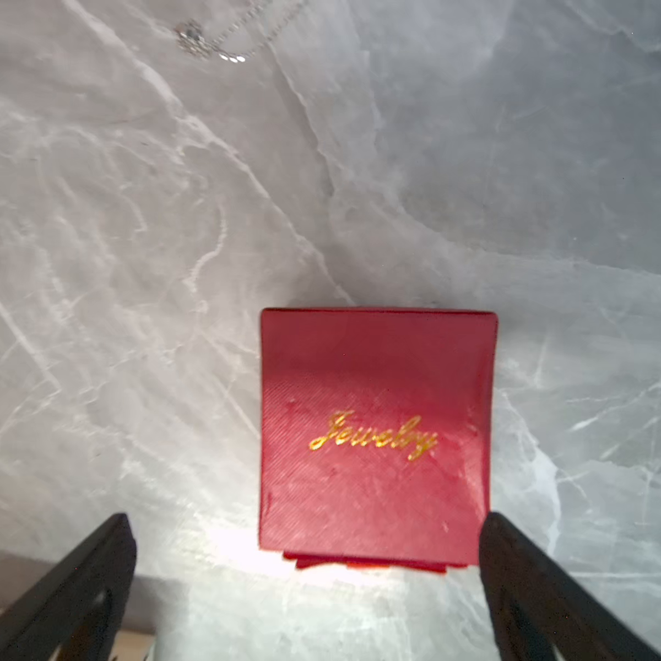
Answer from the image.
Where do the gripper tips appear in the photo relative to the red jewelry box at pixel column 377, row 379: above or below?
below

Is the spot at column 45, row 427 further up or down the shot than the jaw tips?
up

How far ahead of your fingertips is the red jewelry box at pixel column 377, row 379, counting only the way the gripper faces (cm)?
approx. 4.9 cm

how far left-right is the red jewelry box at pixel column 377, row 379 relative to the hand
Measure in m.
0.025 m right

